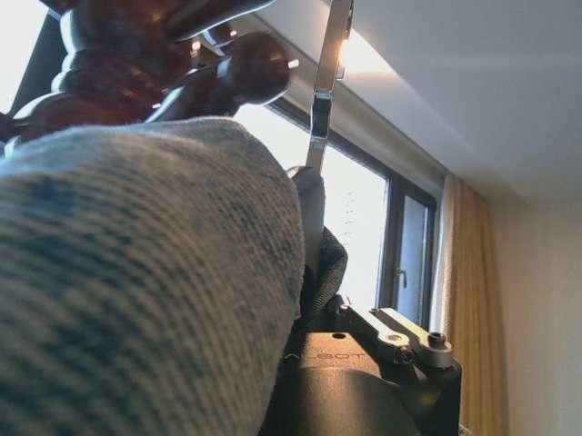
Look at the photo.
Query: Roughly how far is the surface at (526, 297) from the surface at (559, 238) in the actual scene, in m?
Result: 0.46 m
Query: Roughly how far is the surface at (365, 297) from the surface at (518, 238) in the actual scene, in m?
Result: 1.31 m
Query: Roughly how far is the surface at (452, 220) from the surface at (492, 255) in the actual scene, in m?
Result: 0.52 m
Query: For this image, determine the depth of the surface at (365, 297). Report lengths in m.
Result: 2.24 m
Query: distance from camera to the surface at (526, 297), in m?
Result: 2.45 m
